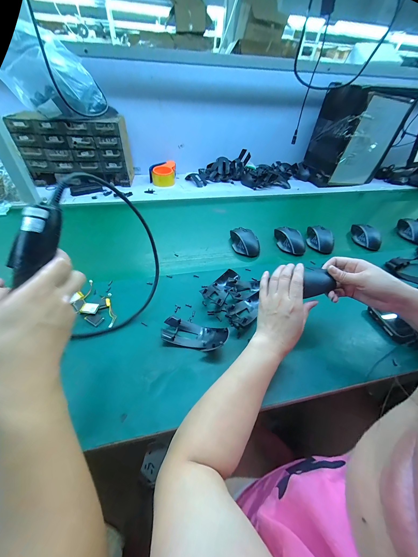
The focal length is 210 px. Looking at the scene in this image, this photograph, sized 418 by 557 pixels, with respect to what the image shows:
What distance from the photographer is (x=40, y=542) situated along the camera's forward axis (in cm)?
17.0

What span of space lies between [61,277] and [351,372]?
47.4 cm

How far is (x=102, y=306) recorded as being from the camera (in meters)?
0.42

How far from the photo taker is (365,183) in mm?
938

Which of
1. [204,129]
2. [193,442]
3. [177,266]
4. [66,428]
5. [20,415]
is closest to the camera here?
[20,415]

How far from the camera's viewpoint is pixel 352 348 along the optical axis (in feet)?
1.34

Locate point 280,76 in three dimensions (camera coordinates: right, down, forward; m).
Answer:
(0.267, -0.755, 0.781)

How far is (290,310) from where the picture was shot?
317 mm

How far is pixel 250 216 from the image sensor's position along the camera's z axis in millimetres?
773

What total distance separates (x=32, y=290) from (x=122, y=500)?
0.44 metres

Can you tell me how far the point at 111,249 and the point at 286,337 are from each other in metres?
0.55

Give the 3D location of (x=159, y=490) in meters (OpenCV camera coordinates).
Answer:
(-0.051, 0.217, 0.223)

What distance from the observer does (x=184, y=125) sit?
1.11 m

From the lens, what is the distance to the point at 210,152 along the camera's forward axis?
4.076 ft

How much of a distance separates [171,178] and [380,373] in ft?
2.91

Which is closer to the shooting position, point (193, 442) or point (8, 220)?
point (193, 442)

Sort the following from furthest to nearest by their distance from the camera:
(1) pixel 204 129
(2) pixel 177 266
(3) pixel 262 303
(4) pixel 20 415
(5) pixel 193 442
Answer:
(1) pixel 204 129, (2) pixel 177 266, (3) pixel 262 303, (5) pixel 193 442, (4) pixel 20 415

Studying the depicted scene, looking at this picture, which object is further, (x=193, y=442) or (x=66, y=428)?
(x=193, y=442)

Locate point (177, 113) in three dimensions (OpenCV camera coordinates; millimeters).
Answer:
(-162, -839, 1057)

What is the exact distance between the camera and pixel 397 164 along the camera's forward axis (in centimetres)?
102.2

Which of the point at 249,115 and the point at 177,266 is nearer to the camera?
the point at 177,266

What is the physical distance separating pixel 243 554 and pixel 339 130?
1.04 metres

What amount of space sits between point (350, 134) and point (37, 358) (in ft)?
3.49
